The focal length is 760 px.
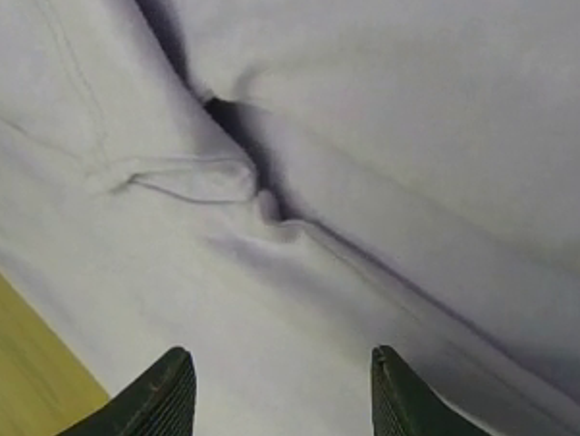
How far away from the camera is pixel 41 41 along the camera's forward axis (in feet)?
0.798

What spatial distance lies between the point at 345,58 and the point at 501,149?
41mm

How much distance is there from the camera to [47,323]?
1.069 ft

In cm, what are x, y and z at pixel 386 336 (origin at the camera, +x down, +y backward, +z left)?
(2.7, -16.9, -2.2)

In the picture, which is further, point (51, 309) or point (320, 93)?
point (51, 309)

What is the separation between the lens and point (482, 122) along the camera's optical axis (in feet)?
0.454

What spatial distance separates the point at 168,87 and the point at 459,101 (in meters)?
0.085

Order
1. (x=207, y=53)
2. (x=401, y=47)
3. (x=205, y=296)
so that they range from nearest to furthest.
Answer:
(x=401, y=47), (x=207, y=53), (x=205, y=296)

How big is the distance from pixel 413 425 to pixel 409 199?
65 mm

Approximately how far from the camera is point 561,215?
0.130 metres

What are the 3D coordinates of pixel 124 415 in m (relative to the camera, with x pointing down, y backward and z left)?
(0.028, -0.106, 0.023)

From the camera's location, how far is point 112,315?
27.6 centimetres

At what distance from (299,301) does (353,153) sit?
4.6cm

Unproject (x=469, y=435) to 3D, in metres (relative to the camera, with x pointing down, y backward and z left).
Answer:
(0.028, -0.096, -0.023)

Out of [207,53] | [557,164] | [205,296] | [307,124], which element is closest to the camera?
[557,164]

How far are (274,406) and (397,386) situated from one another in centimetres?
10.0

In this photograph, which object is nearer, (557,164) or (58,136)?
(557,164)

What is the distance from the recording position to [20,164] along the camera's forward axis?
0.305 meters

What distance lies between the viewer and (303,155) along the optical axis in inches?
7.03

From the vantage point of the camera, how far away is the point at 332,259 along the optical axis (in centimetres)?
17.8

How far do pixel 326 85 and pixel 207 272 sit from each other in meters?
0.078

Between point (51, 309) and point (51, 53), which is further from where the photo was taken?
point (51, 309)

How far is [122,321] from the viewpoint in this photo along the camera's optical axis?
27.1 cm
